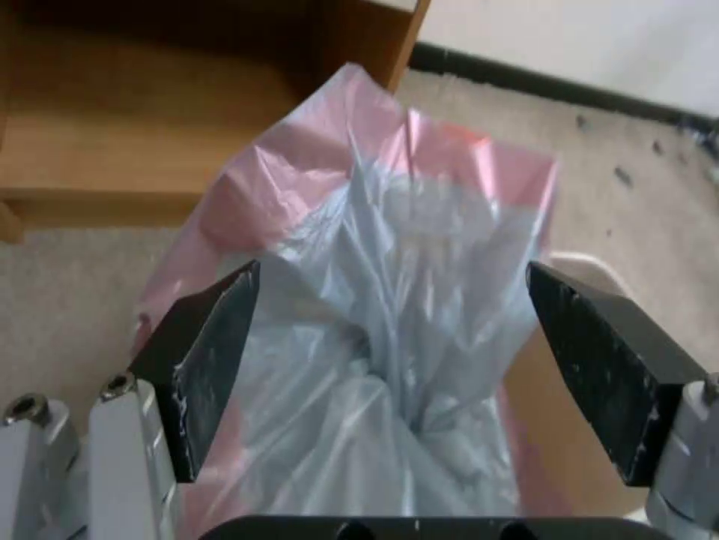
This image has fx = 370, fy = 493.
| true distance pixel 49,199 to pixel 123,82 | 14.2 cm |
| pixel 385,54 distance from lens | 40.5 cm |
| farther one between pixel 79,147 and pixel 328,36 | pixel 328,36 |
